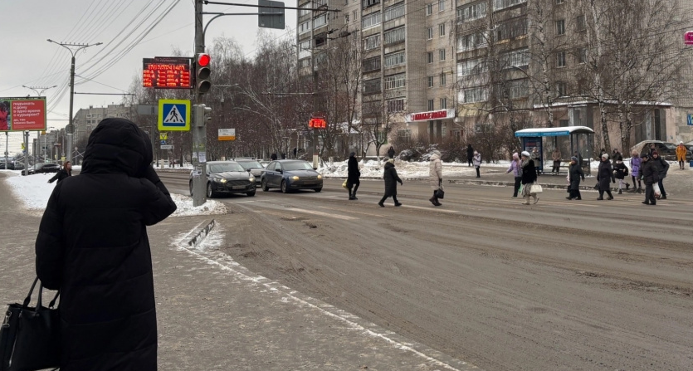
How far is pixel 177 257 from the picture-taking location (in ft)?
37.1

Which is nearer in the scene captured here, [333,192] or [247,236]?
[247,236]

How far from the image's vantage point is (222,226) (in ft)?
54.6

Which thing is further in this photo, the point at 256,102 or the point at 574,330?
the point at 256,102

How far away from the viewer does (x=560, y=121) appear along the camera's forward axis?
55.4 metres

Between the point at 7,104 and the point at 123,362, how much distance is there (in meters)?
57.7

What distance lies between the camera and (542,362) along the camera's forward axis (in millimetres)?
5216

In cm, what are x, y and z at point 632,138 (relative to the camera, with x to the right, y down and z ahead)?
(2259, -372, 5113)

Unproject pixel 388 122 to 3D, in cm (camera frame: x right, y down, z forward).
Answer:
(405, -600, 6303)

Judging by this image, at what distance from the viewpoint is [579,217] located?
16631 mm

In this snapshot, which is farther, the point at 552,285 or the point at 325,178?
the point at 325,178

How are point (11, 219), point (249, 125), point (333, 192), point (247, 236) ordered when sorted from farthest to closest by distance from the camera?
1. point (249, 125)
2. point (333, 192)
3. point (11, 219)
4. point (247, 236)

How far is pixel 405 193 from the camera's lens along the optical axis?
27.7 m

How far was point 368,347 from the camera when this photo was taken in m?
5.67

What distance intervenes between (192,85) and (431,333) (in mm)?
14886

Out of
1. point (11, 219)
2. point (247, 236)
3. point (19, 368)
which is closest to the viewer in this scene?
point (19, 368)

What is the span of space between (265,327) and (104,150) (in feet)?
12.0

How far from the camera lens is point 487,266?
9.76 metres

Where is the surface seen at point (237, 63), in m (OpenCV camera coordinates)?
(-12.51, -14.13, 77.60)

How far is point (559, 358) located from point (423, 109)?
72.4 m

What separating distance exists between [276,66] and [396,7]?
1698 centimetres

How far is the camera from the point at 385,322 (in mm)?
6674

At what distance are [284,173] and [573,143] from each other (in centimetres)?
1550
